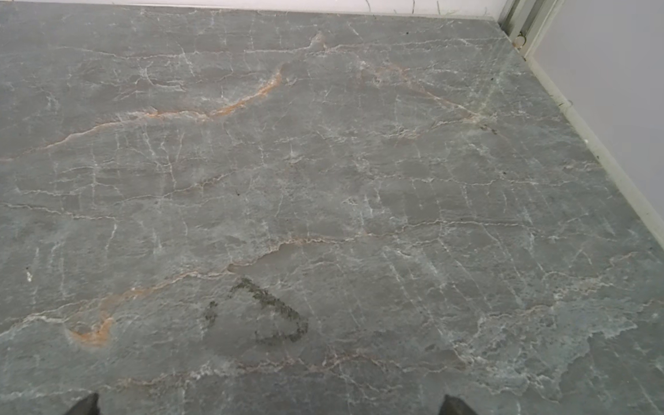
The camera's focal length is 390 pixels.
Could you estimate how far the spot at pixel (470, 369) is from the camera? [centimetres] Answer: 18.9 centimetres
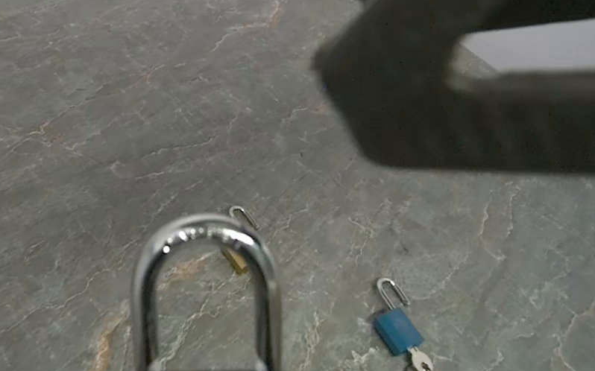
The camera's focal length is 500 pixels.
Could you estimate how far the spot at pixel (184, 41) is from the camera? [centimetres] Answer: 52.6 centimetres
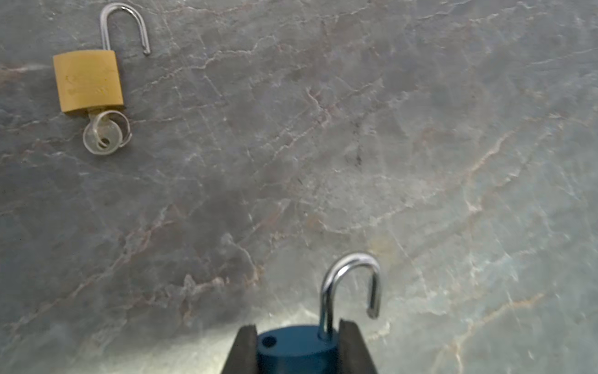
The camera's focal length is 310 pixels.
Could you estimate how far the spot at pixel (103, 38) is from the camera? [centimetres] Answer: 14.0 centimetres
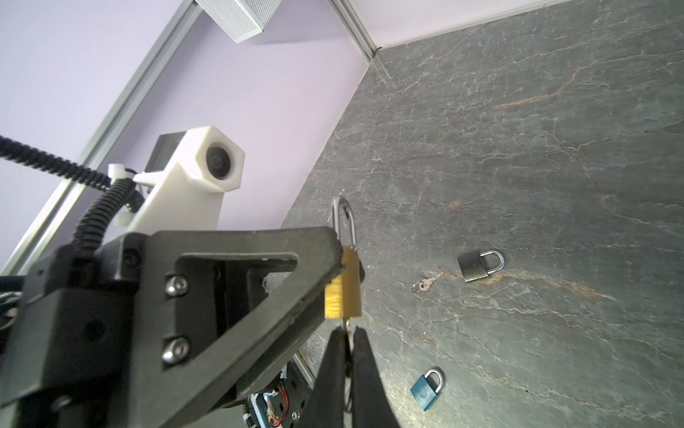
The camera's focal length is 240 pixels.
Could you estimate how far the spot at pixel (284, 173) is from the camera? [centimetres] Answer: 68.0 centimetres
